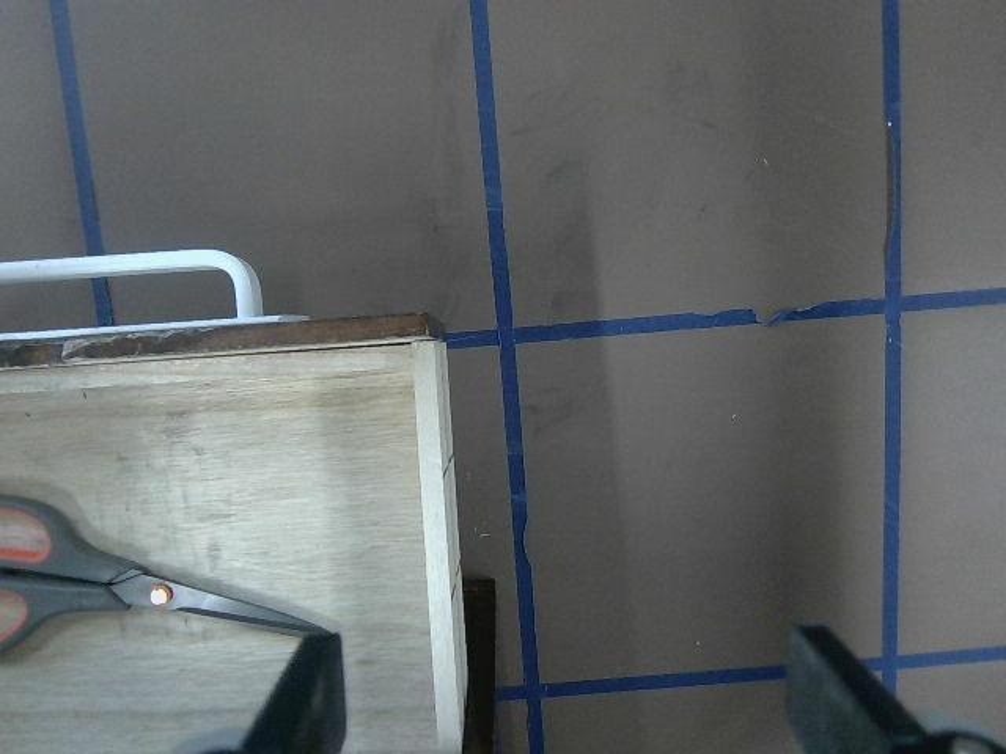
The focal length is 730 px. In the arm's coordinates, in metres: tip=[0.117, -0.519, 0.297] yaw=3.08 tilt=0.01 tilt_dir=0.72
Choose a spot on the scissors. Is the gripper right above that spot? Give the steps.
Scissors: at (54, 574)
Going straight down, the gripper lands at: (531, 420)
Error right in the picture: about -0.227 m
Error up in the picture: about -0.049 m
Picture right, in the arm's axes = (cos(yaw), sin(yaw)) = (cos(3.08), sin(3.08)) = (-0.998, 0.062)
Picture up, in the arm's axes = (-sin(yaw), cos(yaw)) = (-0.062, -0.998)
Move = error right * picture right + error up * picture up = -0.227 * (-0.998, 0.062) + (-0.049) * (-0.062, -0.998) = (0.230, 0.035) m
Goal = tip + move = (0.117, -0.519) + (0.230, 0.035) = (0.347, -0.484) m
Distance to move = sqrt(0.230^2 + 0.035^2) = 0.233 m
Lined up (within 0.02 m)? 0.233 >= 0.02, so no
